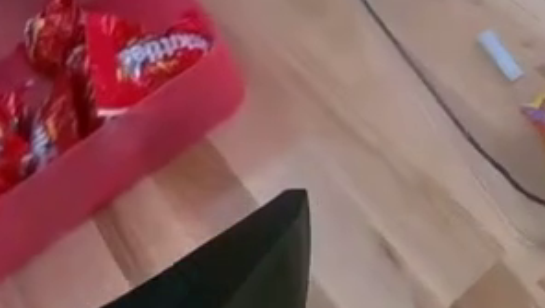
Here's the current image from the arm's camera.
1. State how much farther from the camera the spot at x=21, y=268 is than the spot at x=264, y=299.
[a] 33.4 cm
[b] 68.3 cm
a
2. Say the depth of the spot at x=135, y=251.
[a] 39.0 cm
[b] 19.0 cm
a
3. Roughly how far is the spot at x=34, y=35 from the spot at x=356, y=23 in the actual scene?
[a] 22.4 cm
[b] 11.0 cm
a
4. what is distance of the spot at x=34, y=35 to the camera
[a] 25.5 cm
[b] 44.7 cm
b
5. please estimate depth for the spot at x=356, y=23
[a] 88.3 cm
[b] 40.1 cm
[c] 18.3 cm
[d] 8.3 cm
b
